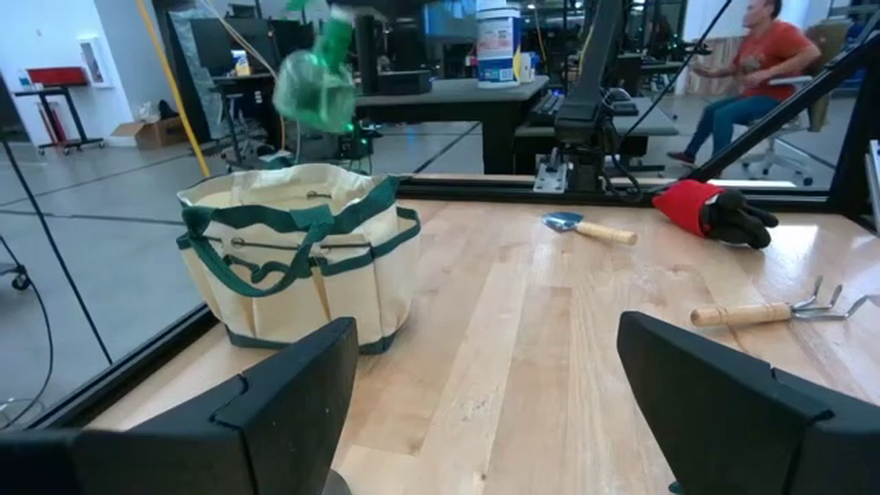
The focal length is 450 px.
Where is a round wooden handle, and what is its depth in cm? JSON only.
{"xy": [762, 314], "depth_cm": 39.7}
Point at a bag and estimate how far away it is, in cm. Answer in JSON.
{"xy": [264, 249], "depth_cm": 32.2}
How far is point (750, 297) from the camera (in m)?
0.445
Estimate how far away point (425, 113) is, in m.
1.114
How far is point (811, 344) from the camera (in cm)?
37.2
